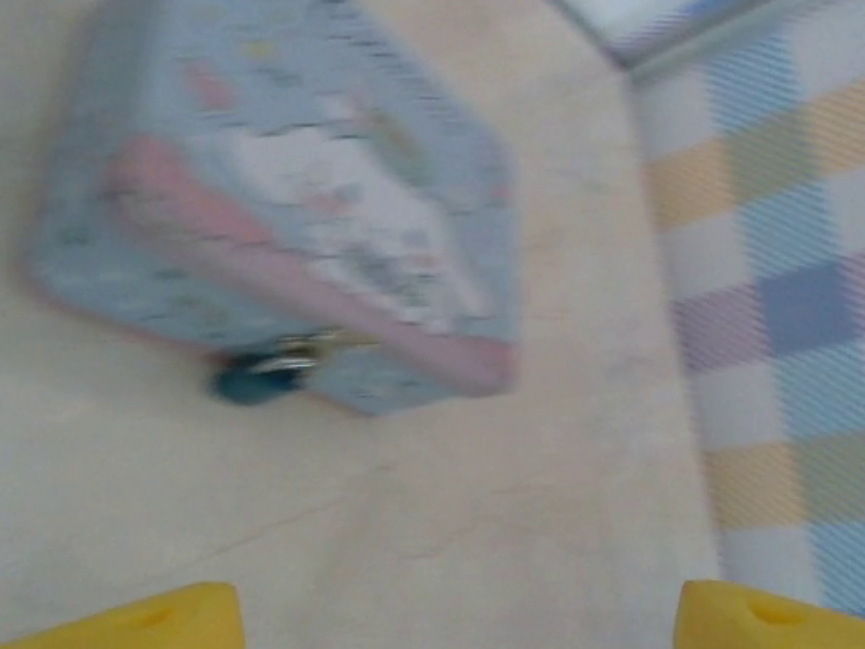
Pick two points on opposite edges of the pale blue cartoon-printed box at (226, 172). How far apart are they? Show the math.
True size ≈ 18.4 cm
Opposite edges: (46, 156), (509, 198)
Size in the image = √((509 − 46)² + (198 − 156)²) = 465 px
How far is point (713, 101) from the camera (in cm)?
77.8
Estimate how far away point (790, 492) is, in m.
0.70
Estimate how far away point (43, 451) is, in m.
0.20
